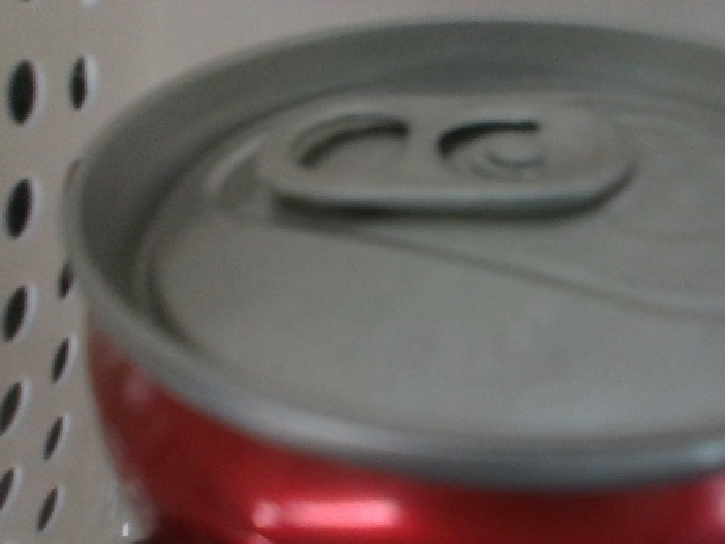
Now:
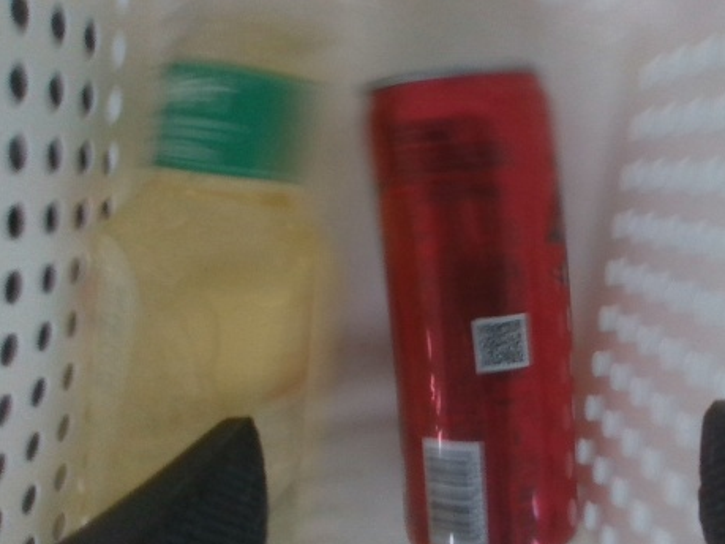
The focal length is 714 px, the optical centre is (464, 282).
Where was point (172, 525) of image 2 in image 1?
on the gripper
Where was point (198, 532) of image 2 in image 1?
on the gripper
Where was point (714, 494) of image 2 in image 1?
on the gripper
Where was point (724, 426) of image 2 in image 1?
on the gripper
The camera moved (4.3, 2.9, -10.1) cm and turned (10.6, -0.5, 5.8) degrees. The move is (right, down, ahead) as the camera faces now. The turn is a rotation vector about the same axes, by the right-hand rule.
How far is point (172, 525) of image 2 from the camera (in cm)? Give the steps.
Same point in image 1: it moves with the camera, so can't triangulate
Depth: about 8.7 cm
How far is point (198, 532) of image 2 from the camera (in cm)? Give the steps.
Same point in image 1: it moves with the camera, so can't triangulate
Depth: about 9.3 cm
